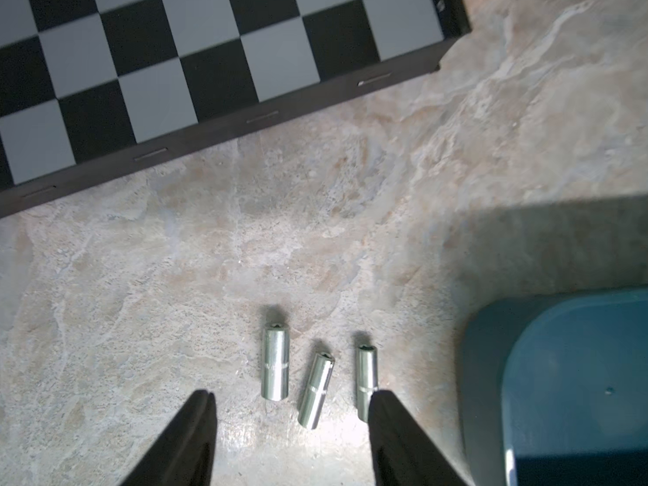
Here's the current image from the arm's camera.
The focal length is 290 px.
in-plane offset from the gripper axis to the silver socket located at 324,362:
Right 2 cm, down 8 cm
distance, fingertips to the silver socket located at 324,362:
12 cm
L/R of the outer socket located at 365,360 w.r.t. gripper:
Right
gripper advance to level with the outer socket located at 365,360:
9 cm
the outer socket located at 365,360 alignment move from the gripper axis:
Right 5 cm, down 8 cm
